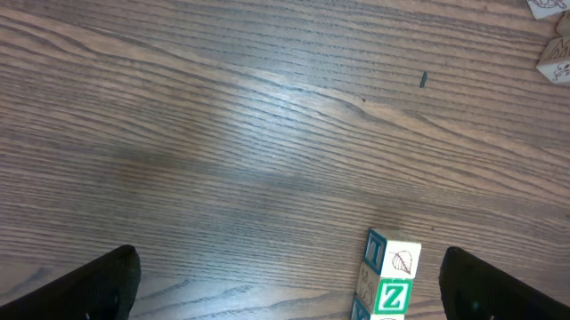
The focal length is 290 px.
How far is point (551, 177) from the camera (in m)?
0.29
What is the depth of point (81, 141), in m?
0.19
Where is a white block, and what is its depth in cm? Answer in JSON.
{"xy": [553, 66], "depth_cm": 25.2}
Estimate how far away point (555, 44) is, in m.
0.26
